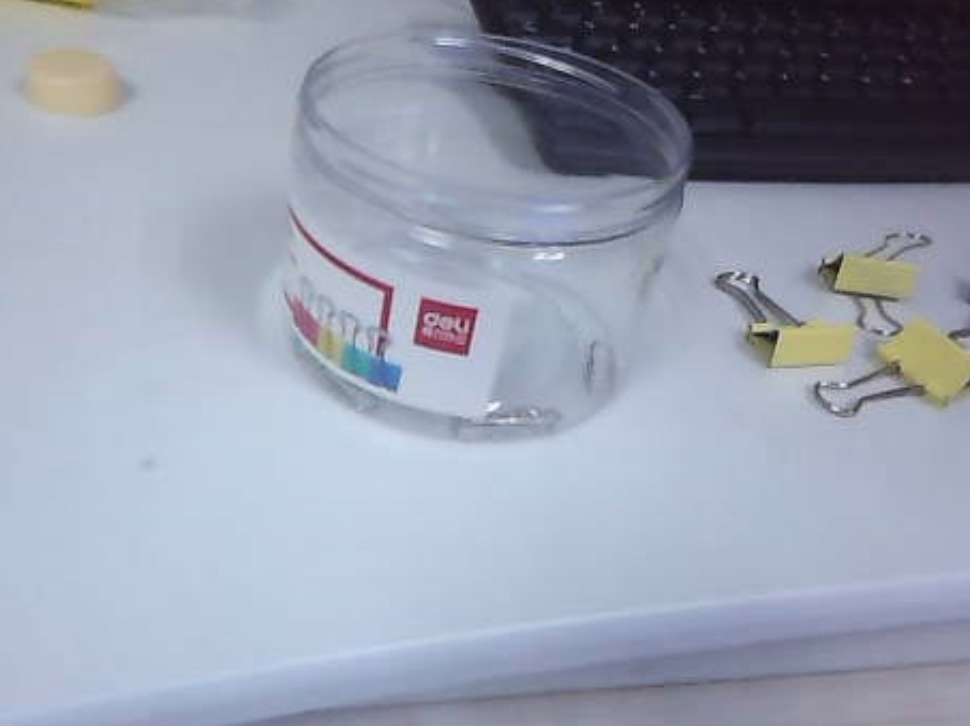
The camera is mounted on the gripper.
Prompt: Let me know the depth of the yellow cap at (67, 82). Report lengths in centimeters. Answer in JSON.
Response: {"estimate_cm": 35.5}

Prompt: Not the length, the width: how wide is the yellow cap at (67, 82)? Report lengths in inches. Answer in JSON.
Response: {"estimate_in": 1.3}

